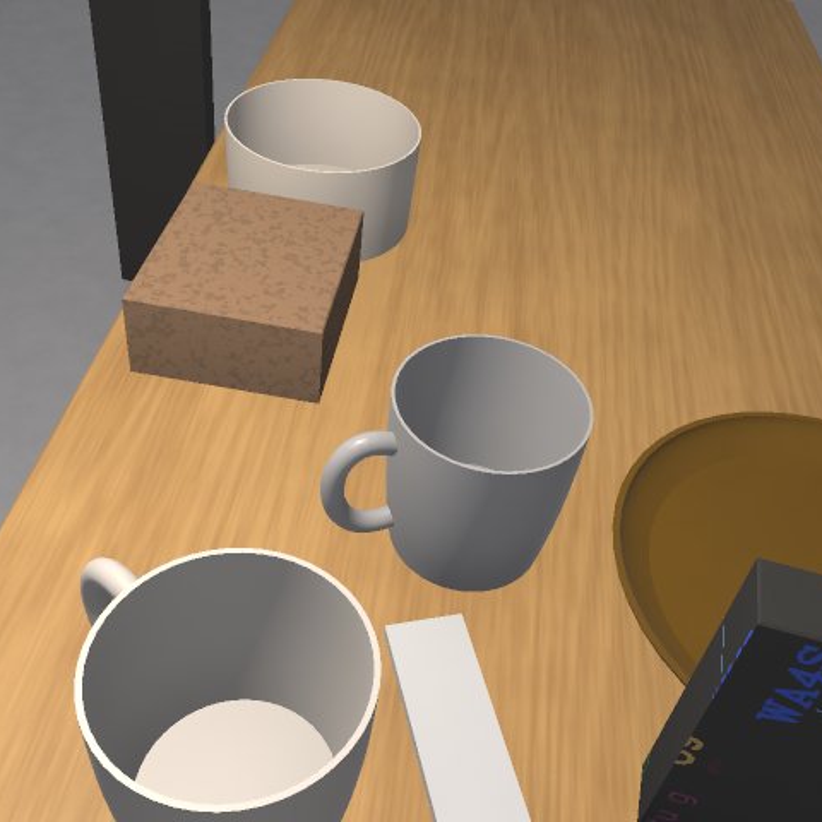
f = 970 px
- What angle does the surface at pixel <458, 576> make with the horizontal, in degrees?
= 82
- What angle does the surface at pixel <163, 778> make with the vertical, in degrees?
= 90
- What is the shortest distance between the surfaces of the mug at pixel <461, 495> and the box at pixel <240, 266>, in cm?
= 7
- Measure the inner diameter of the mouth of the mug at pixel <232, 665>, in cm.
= 8
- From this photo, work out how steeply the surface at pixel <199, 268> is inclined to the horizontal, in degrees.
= 0
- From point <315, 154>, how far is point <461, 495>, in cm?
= 37
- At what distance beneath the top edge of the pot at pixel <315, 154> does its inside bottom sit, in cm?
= 6
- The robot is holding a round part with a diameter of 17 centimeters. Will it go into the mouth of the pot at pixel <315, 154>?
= no
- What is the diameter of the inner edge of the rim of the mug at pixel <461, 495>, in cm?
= 8
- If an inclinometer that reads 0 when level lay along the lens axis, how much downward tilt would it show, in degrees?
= 43
